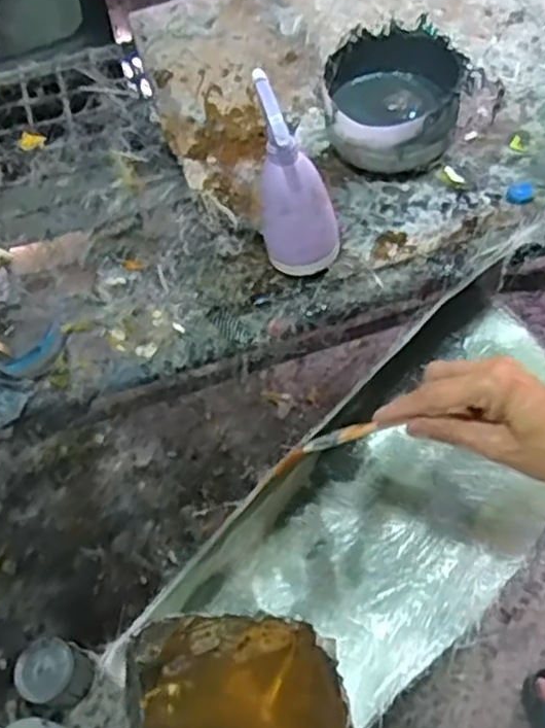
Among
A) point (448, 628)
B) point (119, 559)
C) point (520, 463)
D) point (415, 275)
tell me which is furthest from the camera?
point (119, 559)

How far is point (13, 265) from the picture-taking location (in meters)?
0.91

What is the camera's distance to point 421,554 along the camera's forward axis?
56.5 centimetres

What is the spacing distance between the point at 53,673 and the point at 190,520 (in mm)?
347

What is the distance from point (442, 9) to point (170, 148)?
45.6cm

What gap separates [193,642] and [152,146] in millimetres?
723

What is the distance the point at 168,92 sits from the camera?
3.357ft

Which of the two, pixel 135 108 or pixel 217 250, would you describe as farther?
pixel 135 108

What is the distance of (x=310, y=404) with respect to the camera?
1.57m

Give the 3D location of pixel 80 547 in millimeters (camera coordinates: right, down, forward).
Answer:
(-372, 355, 1479)

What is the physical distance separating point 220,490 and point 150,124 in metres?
0.77

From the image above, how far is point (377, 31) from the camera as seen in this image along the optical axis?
91.2cm

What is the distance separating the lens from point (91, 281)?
88.8 centimetres

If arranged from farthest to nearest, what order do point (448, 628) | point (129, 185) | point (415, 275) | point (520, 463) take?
1. point (129, 185)
2. point (415, 275)
3. point (448, 628)
4. point (520, 463)

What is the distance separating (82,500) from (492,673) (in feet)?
2.77

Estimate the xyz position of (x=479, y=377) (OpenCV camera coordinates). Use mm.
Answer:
(131, 8, 456)

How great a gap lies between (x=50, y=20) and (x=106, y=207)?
106.2 centimetres

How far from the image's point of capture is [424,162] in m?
0.89

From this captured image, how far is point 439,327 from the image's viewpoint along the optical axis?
23.14 inches

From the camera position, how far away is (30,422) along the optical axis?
2.681 feet

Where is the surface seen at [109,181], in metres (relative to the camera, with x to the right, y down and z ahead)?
(-0.216, -0.243, 0.975)

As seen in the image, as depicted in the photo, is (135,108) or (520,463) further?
(135,108)

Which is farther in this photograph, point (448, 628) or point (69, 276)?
point (69, 276)
